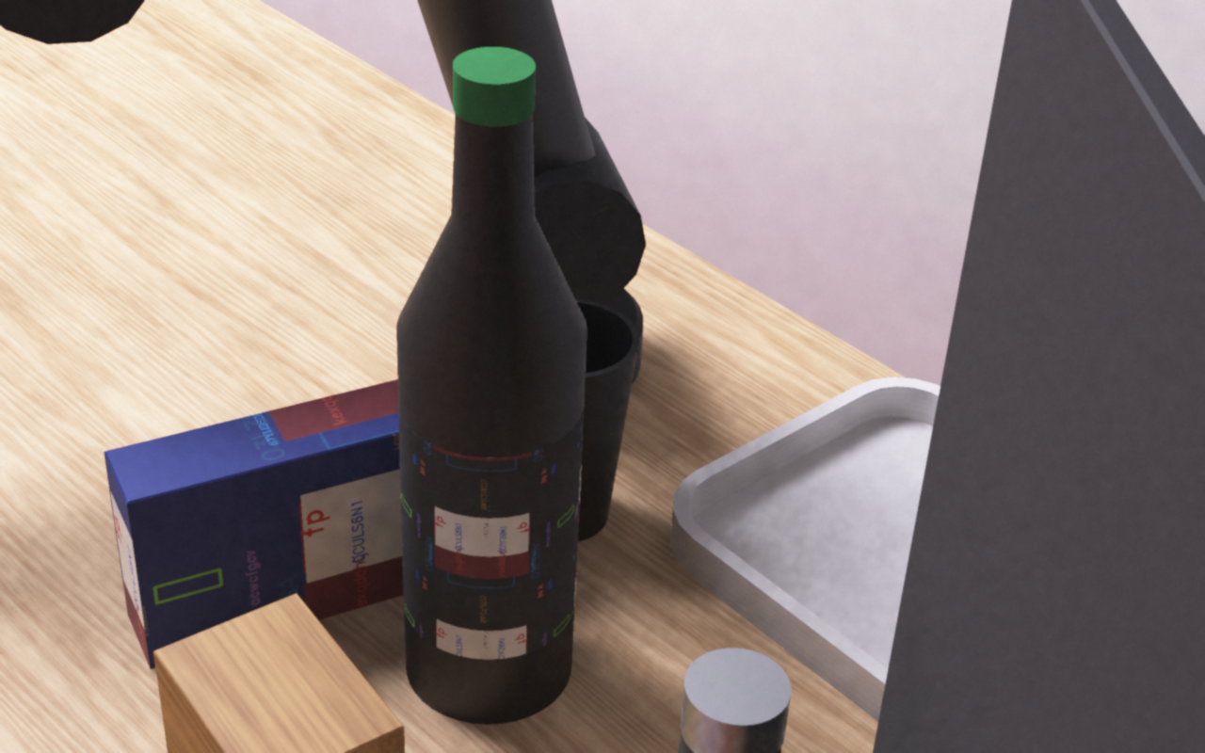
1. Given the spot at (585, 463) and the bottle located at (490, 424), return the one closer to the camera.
bottle located at (490, 424)
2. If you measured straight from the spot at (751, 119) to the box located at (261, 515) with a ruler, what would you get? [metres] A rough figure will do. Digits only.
0.54
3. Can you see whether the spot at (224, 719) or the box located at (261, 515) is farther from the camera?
box located at (261, 515)
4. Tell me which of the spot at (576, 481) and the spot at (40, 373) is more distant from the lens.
spot at (40, 373)
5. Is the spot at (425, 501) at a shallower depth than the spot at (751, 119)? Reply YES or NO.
YES
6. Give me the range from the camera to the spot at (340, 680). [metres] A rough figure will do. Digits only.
0.72
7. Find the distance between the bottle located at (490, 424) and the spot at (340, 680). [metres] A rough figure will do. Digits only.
0.12
